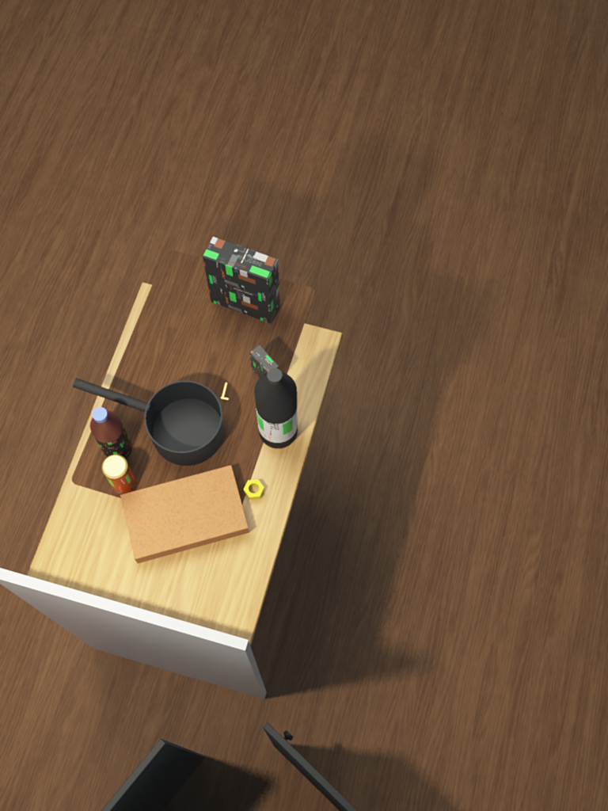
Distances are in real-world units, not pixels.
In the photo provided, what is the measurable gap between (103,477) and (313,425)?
48.7 centimetres

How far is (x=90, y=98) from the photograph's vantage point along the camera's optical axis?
3.560 metres

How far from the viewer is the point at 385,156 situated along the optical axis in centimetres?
346.3

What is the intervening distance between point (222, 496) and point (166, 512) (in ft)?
0.406

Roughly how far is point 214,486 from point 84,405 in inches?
45.53

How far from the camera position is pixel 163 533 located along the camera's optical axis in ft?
6.674

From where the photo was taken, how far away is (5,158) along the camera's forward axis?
11.344ft

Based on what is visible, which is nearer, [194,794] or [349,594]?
[194,794]

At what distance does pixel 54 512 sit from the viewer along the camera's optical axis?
2.094 m

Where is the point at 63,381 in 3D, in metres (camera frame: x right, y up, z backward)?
(-0.789, 0.079, -3.124)

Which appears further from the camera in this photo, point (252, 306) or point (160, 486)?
point (252, 306)

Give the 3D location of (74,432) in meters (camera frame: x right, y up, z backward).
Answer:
(-0.737, -0.088, -3.056)

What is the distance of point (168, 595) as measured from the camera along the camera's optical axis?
2026 mm

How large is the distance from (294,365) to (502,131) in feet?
5.723

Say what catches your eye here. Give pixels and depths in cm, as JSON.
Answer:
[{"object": "bottle", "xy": [276, 409], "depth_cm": 193.3}]

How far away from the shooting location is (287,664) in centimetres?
278.4

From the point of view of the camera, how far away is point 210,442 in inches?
81.08

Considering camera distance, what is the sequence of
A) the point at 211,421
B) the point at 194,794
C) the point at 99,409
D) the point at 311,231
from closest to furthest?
the point at 99,409
the point at 211,421
the point at 194,794
the point at 311,231
